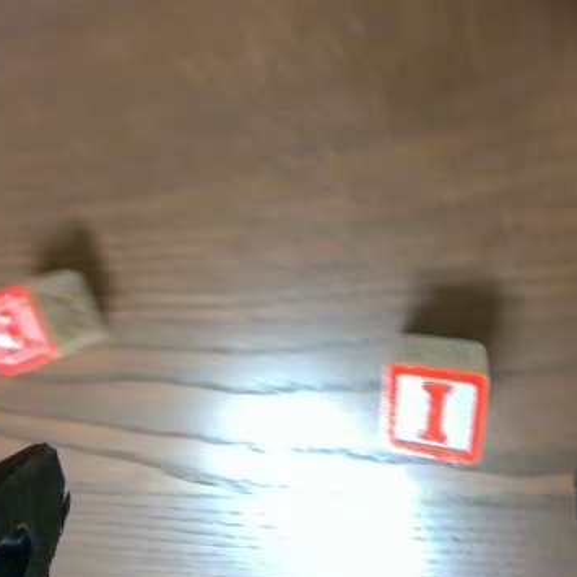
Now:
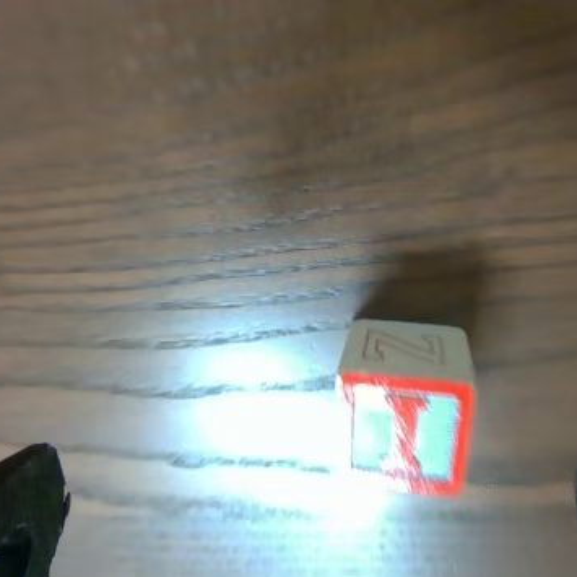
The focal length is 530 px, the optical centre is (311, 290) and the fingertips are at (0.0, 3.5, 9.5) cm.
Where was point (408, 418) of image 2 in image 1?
[438, 401]
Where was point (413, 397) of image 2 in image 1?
[443, 385]
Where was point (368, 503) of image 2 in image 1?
[403, 486]
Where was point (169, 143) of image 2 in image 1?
[269, 201]
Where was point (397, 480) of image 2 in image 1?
[429, 450]
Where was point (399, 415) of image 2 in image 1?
[431, 398]
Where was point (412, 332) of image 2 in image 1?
[442, 345]
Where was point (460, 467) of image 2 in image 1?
[478, 441]
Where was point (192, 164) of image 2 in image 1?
[285, 217]
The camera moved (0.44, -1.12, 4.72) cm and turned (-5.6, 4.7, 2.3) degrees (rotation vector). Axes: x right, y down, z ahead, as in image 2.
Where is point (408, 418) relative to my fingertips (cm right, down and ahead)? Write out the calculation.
Match in image 1: (438, 401)
Lens distortion: small
Corrected for the turn = (438, 401) rotated by (5.6, -4.7, -2.3) degrees = (394, 342)
Parallax in y = 342 - 418 = -76 px
Pixels from centre = 342 - 290 = 52 px
Depth = (focal length * move down - pixels from centre * move ahead) / parallax = (530 * (-1.12) - 52 * 4.72) / (-76) = (-593.6 - 245.44) / (-76) = -839.04 / (-76) = 11.0 cm
Right of the camera = (x - centre x) * depth / focal length = (408 - 311) * 11.0 / 530 = 2.0 cm
Down from the camera = (y - centre y) * depth / focal length = (418 - 290) * 11.0 / 530 = 2.7 cm
Offset = (right, down, depth) - fingertips = (2.0, 2.7, 11.0) - (0.0, 3.5, 9.5) = (2.0, -0.8, 1.5) cm
Between the fingers? no
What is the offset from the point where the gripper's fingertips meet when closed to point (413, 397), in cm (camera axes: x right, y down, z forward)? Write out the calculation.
Match in image 1: (443, 385)
Lens distortion: small
Corrected for the turn = (443, 385) rotated by (5.6, -4.7, -2.3) degrees = (399, 327)
Parallax in y = 327 - 397 = -70 px
Pixels from centre = 327 - 290 = 37 px
Depth = (focal length * move down - pixels from centre * move ahead) / parallax = (530 * (-1.12) - 37 * 4.72) / (-70) = (-593.6 - 174.64) / (-70) = -768.24 / (-70) = 11.0 cm
Right of the camera = (x - centre x) * depth / focal length = (413 - 311) * 11.0 / 530 = 2.1 cm
Down from the camera = (y - centre y) * depth / focal length = (397 - 290) * 11.0 / 530 = 2.2 cm
Offset = (right, down, depth) - fingertips = (2.1, 2.2, 11.0) - (0.0, 3.5, 9.5) = (2.1, -1.3, 1.5) cm
Between the fingers? no
